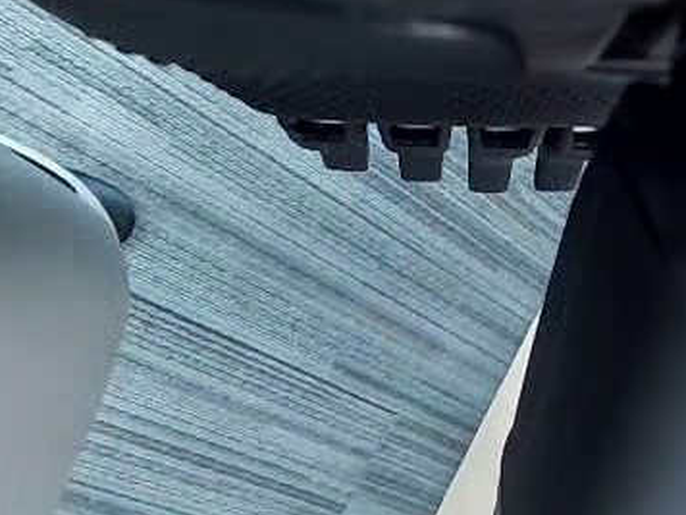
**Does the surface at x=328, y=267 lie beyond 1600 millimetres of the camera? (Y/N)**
N

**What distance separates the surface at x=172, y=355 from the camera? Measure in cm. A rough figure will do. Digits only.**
62

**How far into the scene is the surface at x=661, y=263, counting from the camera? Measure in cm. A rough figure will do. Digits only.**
4

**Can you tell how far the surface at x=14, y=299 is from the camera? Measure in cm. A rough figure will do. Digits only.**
18

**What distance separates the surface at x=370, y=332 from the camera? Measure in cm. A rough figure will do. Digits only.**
67

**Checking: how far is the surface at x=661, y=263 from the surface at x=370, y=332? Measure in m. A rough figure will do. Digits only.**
0.63

